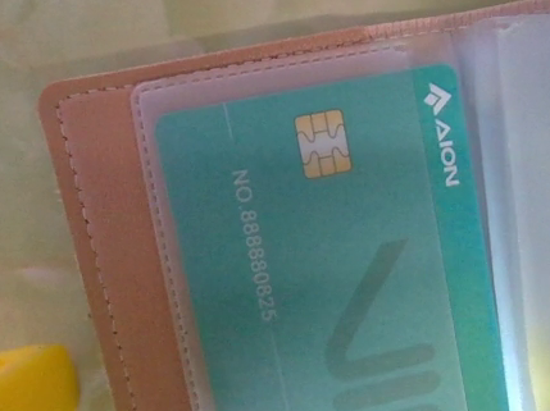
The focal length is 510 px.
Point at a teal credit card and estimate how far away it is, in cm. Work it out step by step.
Position in the image: (326, 201)
Endpoints: (196, 322), (488, 274)
Apparent size = √((488 - 196)² + (322 - 274)²) = 296 px
Physical size ≈ 5.4 cm
Distance from the camera = focal length × physical size / apparent size = 510 × 5.4 / 296 = 9.3 cm
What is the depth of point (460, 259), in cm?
9.3
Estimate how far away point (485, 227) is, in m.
0.094
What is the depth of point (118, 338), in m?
0.090
